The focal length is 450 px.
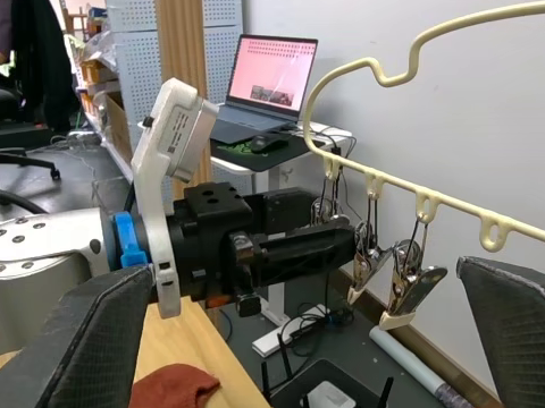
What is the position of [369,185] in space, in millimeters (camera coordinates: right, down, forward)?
(52, -10, 239)

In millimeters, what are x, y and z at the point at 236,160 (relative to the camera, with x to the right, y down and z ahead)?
(-87, -105, 1090)

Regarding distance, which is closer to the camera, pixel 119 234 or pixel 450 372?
pixel 119 234

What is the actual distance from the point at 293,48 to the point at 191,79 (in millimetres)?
998

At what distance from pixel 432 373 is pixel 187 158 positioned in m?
1.242

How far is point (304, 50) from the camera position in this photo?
1.361 m

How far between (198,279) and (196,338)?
0.280 meters

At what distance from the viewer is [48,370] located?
0.062 meters

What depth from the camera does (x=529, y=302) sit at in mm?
78

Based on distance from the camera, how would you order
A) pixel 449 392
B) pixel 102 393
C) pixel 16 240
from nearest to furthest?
pixel 102 393
pixel 16 240
pixel 449 392

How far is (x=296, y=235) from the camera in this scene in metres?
0.242

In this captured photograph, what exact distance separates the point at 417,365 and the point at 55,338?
4.448 feet

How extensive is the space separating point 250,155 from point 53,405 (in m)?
1.066

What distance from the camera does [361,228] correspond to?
24.9 cm

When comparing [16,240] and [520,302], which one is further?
[16,240]

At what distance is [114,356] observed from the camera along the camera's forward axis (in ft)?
0.259

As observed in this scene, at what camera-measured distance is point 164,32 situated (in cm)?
44.0

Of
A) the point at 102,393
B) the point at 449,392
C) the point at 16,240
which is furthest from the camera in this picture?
the point at 449,392

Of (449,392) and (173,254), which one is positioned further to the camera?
(449,392)

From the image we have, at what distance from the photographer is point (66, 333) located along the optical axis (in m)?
0.068

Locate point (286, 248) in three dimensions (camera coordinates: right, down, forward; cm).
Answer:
(0.8, 2.4, 23.7)

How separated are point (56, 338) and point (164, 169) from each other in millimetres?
154

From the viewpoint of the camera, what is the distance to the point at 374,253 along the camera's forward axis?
24.3 cm
